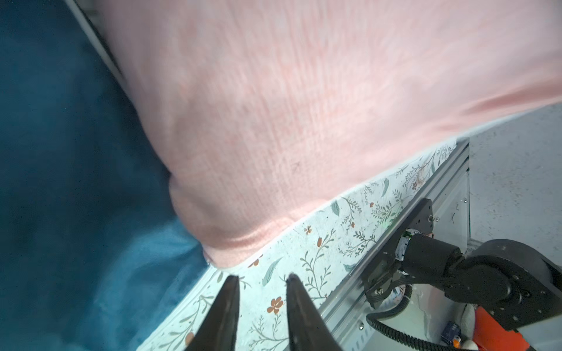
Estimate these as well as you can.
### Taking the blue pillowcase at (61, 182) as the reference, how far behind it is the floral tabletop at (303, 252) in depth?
Around 10.7 centimetres.

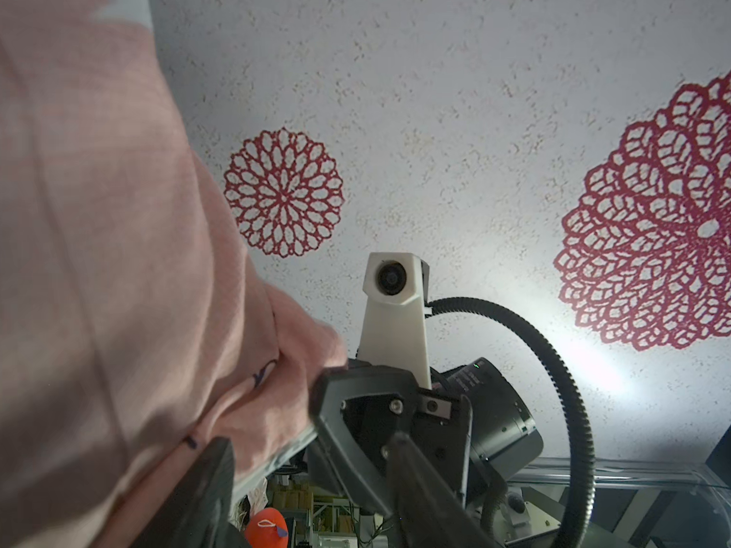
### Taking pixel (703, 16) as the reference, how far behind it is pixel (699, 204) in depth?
Around 8.4 centimetres.

